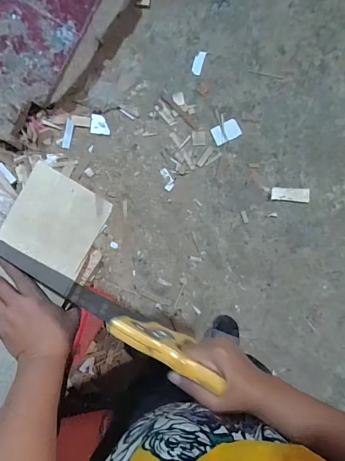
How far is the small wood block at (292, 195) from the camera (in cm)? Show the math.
Edge pixels: (270, 194), (310, 196)
Actual size: about 13.3 cm
Size in pixels = sqrt((310 - 270)^2 + (196 - 194)^2) = 40 px
Focal length: about 350 px
Depth = focal length * actual size / size in pixels = 350 * 13.3 / 40 = 116.4 cm
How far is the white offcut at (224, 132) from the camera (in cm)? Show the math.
Edge pixels: (212, 138), (239, 126)
Actual size: about 9.6 cm
Size in pixels = sqrt((239 - 212)^2 + (138 - 126)^2) = 30 px
Depth = focal length * actual size / size in pixels = 350 * 9.6 / 30 = 112.0 cm
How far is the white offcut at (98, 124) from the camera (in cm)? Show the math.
Edge pixels: (99, 114), (99, 135)
Actual size: about 6.9 cm
Size in pixels = 135 - 114 = 21 px
Depth = focal length * actual size / size in pixels = 350 * 6.9 / 21 = 115.0 cm
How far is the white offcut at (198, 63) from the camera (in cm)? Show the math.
Edge pixels: (201, 51), (194, 75)
Actual size: about 8.0 cm
Size in pixels = sqrt((201 - 194)^2 + (75 - 51)^2) = 25 px
Depth = focal length * actual size / size in pixels = 350 * 8.0 / 25 = 112.0 cm
